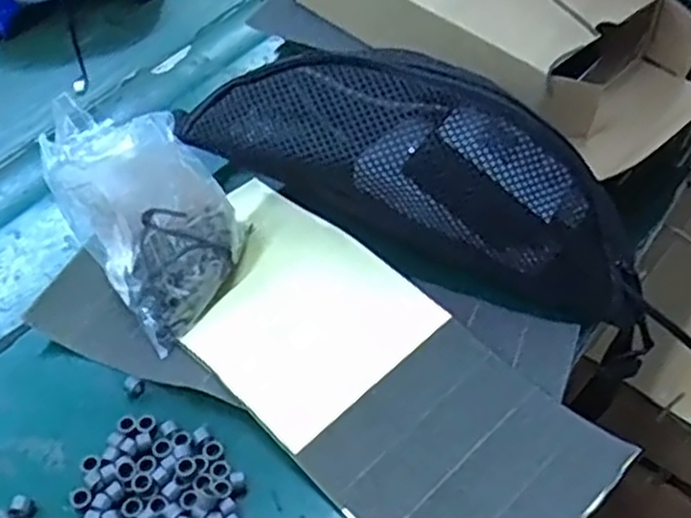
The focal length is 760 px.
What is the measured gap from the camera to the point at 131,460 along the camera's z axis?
1.241 ft

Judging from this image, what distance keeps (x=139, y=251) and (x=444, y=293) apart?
175 mm

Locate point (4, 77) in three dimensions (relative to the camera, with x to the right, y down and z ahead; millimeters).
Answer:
(-274, -146, 603)

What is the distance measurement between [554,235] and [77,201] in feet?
0.862

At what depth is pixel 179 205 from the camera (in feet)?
1.363

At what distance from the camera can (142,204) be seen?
0.418 m

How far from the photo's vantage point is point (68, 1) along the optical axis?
2.139 feet

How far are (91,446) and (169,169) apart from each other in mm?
151

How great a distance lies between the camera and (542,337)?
1.400 feet

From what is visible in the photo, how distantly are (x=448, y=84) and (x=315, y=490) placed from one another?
228mm

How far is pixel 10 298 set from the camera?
0.455m

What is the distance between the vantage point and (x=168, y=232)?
417 mm

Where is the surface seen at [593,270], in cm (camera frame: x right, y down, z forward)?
(13.8, 0.7, 42.8)

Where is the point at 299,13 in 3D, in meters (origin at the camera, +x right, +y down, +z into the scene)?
(-0.036, -0.191, 0.589)

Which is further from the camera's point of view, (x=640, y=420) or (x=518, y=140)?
(x=640, y=420)

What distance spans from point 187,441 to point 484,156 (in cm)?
21.8

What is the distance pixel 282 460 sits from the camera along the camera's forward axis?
0.387m

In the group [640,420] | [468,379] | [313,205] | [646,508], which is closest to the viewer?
[468,379]

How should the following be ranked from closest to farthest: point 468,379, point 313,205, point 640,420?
point 468,379 < point 313,205 < point 640,420

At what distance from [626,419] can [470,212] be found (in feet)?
1.021

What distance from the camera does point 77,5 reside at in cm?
65.1

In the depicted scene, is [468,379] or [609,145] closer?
[468,379]

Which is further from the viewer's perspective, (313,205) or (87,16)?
(87,16)
